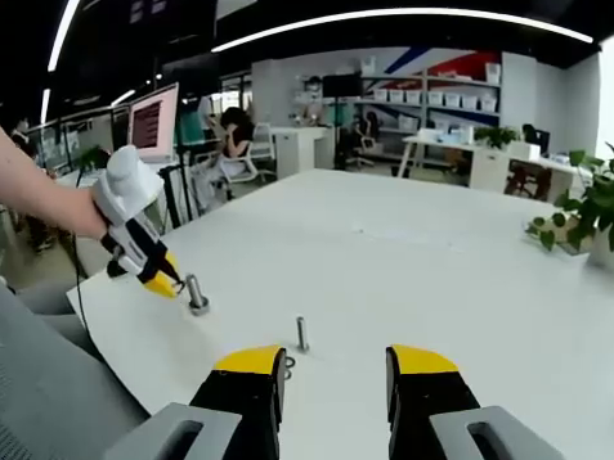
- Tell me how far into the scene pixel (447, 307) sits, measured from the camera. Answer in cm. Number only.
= 38.8
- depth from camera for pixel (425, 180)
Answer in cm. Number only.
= 361.6
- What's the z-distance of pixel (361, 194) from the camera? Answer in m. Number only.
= 0.940
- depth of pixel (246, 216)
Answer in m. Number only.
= 0.793
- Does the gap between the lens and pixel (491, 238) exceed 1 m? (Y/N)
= N
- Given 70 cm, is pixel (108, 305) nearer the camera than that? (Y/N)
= Y
